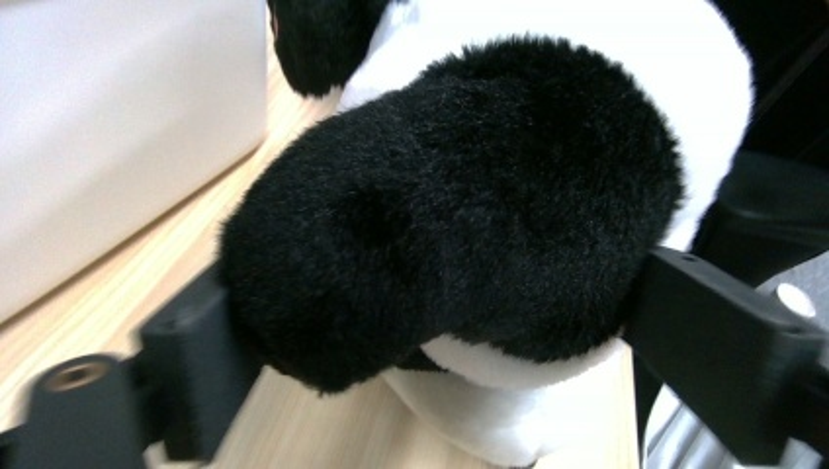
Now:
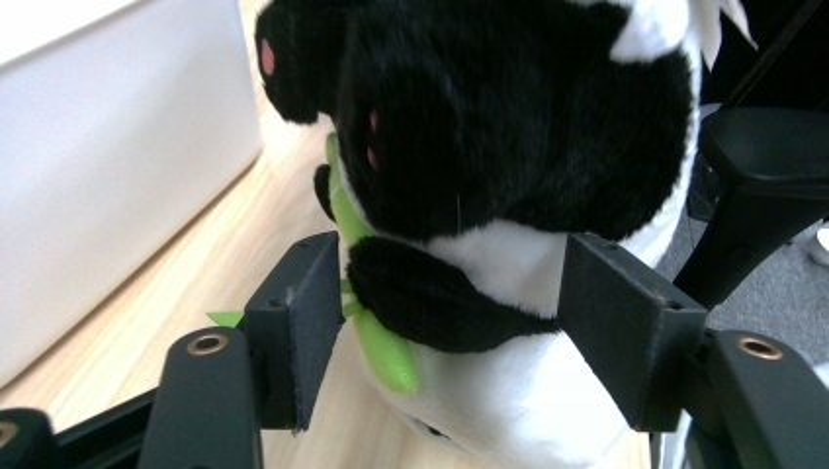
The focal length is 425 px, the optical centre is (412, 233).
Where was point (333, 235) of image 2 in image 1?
moved
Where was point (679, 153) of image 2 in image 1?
moved
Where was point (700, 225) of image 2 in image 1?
hidden
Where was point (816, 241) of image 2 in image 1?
[779, 294]
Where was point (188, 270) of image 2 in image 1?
[177, 248]
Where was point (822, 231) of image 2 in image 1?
[784, 285]
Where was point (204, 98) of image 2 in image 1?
[217, 73]
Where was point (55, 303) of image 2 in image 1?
[33, 264]
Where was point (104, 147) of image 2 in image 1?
[111, 104]
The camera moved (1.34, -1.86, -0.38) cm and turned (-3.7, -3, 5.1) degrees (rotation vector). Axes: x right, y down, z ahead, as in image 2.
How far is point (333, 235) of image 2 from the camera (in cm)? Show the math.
Same point in image 1: it moved, so can't triangulate
Depth by eye ≈ 11.3 cm
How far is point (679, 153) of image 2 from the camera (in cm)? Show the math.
Same point in image 1: it moved, so can't triangulate
Depth by eye ≈ 11.9 cm
